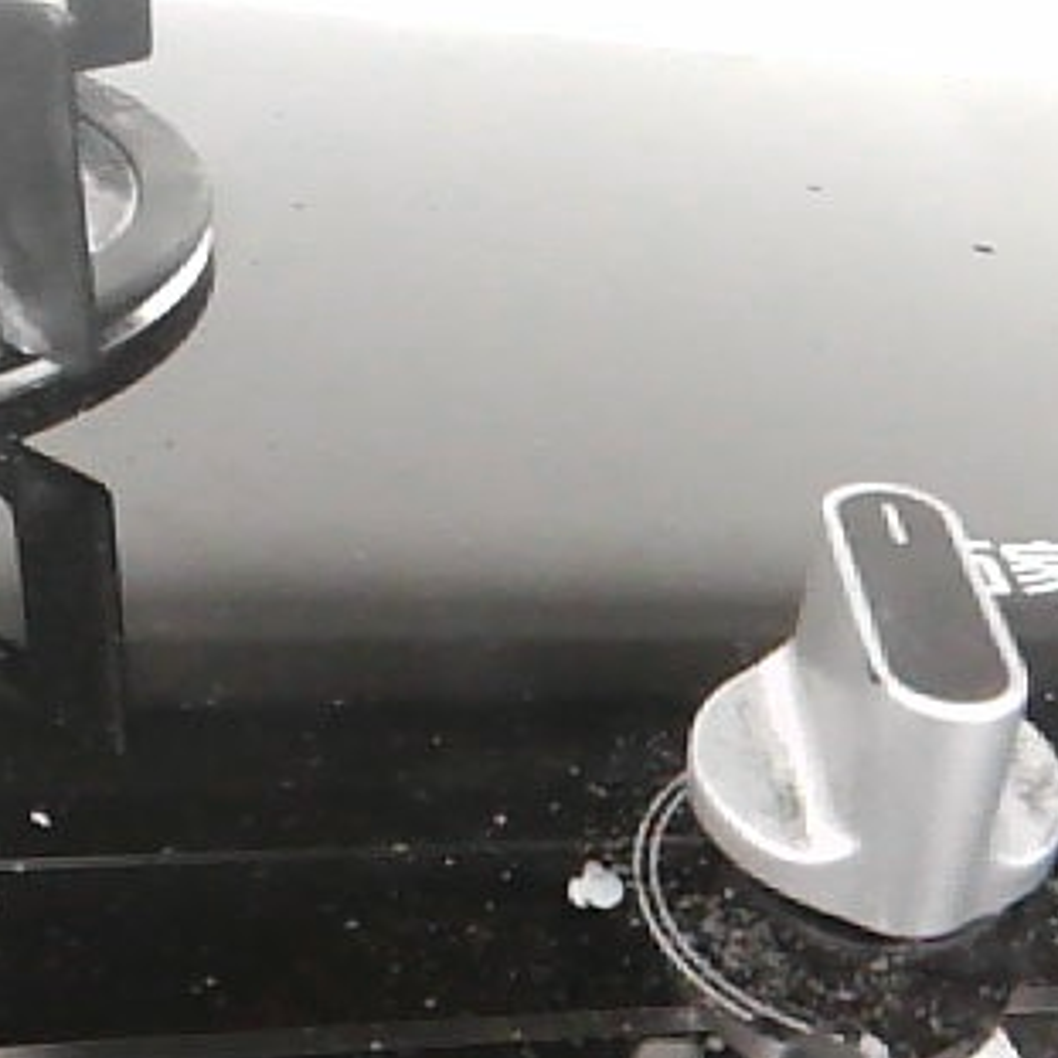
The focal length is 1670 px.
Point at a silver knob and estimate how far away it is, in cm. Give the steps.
Pixel: (875, 780)
Edge pixels: (806, 903), (989, 597)
Apparent size = √((989 − 806)² + (903 − 597)²) = 357 px
True size ≈ 3.8 cm
Distance from the camera = focal length × true size / apparent size = 1670 × 3.8 / 357 = 17.8 cm
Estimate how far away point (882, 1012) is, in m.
0.180
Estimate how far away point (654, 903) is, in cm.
19.0
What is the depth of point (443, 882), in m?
0.189
